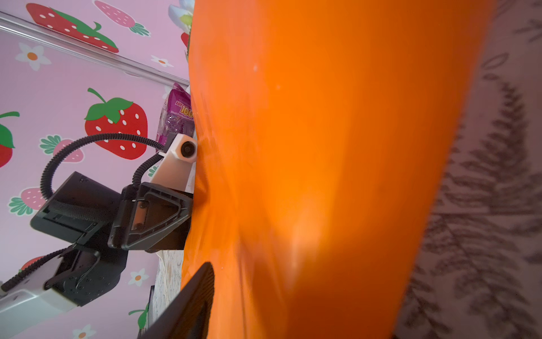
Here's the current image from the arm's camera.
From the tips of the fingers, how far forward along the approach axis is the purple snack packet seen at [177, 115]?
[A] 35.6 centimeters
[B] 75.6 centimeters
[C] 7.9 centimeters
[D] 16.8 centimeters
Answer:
[A]
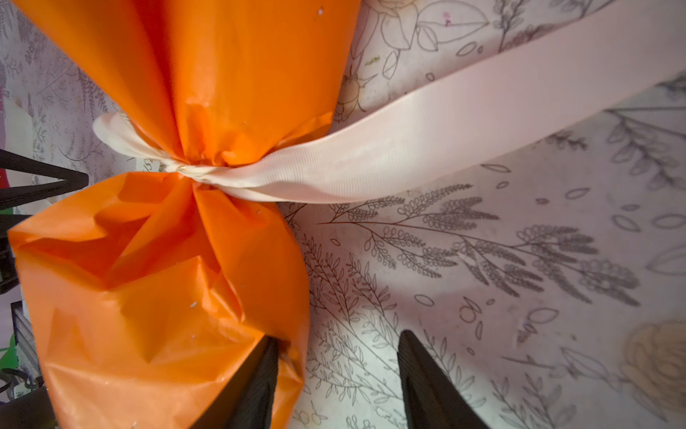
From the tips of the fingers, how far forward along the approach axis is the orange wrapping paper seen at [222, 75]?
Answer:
2.4 centimeters
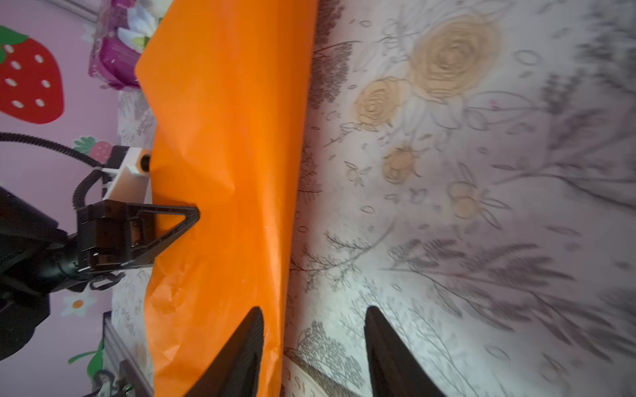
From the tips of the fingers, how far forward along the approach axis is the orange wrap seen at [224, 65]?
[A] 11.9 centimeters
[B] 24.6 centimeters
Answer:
[A]
